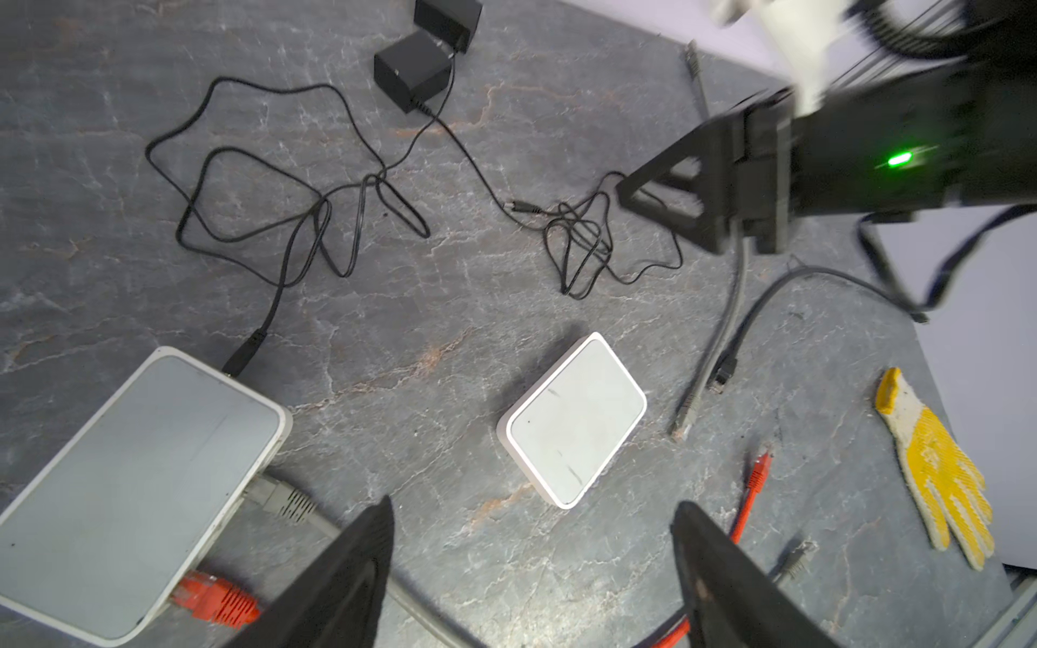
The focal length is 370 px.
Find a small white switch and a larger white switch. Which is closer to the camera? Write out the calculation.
Small white switch: at (576, 418), depth ≈ 25.7 cm
Larger white switch: at (128, 493), depth ≈ 16.7 cm
Depths: 16.7 < 25.7
Closer to the camera: larger white switch
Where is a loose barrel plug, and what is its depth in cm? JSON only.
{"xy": [522, 206], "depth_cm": 31.1}
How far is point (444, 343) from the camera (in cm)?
25.7
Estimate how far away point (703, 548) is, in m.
0.084
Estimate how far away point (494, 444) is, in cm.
25.2
